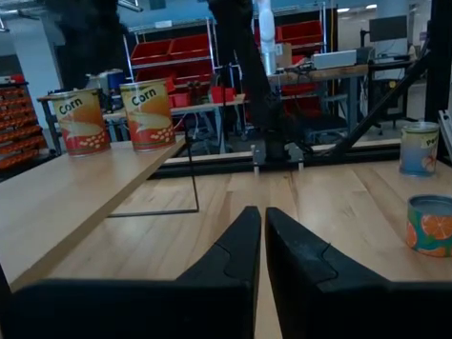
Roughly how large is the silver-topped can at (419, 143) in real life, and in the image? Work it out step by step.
Actual span ≈ 10.9 cm
Edge pixels: (417, 175), (421, 122)
Apparent span = sqrt((421 - 417)^2 + (175 - 122)^2) = 53 px
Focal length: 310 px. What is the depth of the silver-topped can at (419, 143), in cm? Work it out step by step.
Distance from the camera = focal length * actual span / apparent span = 310 * 10.9 / 53 = 63.8 cm
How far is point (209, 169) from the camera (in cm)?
79.7
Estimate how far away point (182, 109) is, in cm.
303.6
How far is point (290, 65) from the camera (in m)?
2.819
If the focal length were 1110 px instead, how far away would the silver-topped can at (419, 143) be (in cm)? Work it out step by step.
Distance from the camera = focal length * actual span / apparent span = 1110 * 10.9 / 53 = 228.3 cm
